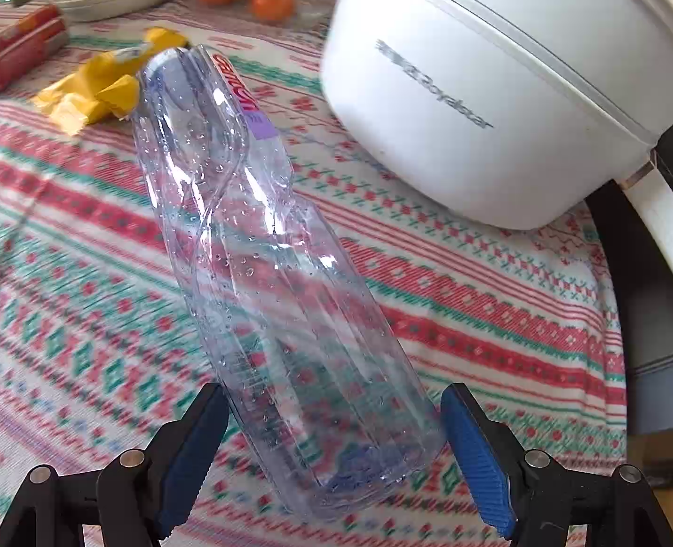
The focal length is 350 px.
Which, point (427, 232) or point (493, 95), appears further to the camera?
point (427, 232)

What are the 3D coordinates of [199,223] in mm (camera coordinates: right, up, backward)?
(-42, 16, -101)

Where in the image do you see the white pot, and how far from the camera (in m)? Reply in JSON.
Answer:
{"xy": [476, 92], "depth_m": 0.131}

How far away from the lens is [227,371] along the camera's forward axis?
0.09 meters

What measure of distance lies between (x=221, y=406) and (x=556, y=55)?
171mm

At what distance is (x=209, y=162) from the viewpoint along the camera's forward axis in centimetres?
10.6

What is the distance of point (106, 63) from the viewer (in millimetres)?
139

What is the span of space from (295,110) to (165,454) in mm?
208

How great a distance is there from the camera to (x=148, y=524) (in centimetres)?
4.4

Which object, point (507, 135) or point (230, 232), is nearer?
point (230, 232)

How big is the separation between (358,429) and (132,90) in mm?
175

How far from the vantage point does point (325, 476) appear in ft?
0.27

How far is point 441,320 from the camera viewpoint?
0.17 metres

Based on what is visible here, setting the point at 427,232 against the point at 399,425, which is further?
the point at 427,232

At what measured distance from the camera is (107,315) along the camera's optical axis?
13.2 cm

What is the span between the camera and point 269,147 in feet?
0.37

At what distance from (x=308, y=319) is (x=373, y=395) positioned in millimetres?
27

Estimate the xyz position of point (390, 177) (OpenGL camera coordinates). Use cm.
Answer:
(3.2, 5.8, -20.6)
